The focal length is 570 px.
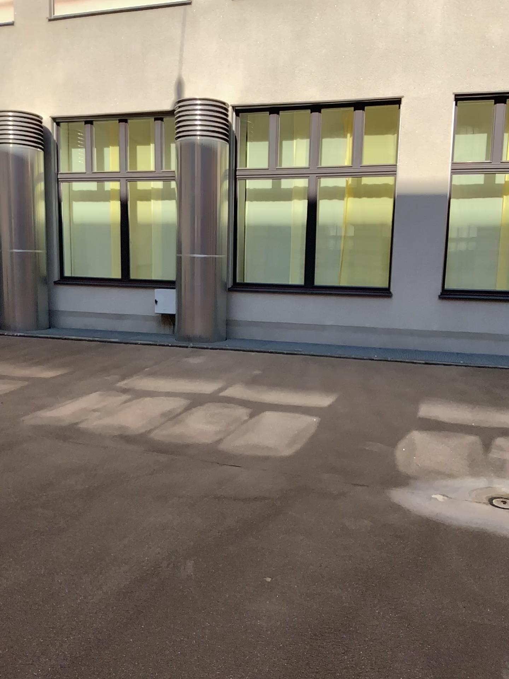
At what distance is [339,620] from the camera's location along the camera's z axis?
2299 millimetres

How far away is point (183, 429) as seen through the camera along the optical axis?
4.68 metres

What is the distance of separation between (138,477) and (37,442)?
105 centimetres

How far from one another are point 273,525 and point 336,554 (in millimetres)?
427

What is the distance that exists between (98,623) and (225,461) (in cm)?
188

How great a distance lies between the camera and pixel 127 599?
239 cm

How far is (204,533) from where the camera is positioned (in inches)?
118

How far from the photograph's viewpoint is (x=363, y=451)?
171 inches

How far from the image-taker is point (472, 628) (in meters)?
2.28

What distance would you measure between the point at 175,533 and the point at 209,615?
72cm

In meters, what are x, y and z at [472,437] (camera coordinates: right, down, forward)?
(1.74, 0.80, 4.56)

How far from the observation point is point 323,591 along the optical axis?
2498 mm

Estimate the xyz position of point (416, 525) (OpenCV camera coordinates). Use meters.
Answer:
(0.91, 1.06, 3.21)

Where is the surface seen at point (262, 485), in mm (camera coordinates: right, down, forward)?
(44, 954, 3668)

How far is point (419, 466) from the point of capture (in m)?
4.05

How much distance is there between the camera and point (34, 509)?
319 centimetres
